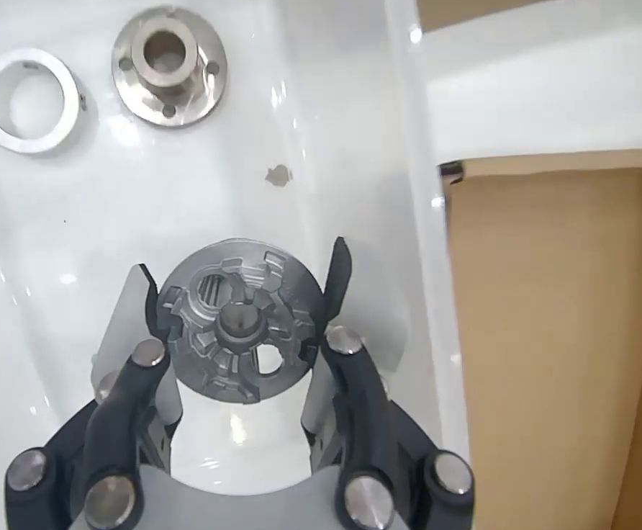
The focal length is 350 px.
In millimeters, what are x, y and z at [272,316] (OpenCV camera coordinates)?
(-16, 17, 113)

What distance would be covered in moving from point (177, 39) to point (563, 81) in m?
0.236

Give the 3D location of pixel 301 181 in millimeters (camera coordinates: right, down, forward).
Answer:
(-11, -45, 195)

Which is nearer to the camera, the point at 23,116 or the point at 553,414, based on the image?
the point at 23,116

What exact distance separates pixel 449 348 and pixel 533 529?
0.257 m

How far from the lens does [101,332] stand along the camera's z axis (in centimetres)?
18.4

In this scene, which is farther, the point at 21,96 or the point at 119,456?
the point at 21,96

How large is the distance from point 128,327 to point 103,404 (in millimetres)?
23

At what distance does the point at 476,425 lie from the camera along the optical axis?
260 millimetres

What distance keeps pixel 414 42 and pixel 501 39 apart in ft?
0.532

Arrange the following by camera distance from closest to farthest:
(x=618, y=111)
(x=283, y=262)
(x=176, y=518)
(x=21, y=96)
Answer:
(x=176, y=518) → (x=283, y=262) → (x=21, y=96) → (x=618, y=111)

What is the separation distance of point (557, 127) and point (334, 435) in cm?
24.4

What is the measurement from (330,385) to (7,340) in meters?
0.194

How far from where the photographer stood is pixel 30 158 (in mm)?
158

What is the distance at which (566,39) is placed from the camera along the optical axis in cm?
23.3

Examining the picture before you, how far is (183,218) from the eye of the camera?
18.6cm

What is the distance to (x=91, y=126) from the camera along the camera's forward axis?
16.4cm

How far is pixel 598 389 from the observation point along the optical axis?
0.914 ft

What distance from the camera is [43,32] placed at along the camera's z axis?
0.148 m

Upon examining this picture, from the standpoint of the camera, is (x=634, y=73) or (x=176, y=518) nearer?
(x=176, y=518)

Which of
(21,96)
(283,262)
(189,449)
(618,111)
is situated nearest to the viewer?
(283,262)

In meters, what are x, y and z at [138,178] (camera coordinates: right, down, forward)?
(-0.098, -0.046, 0.176)

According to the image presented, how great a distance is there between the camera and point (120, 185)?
6.84 inches
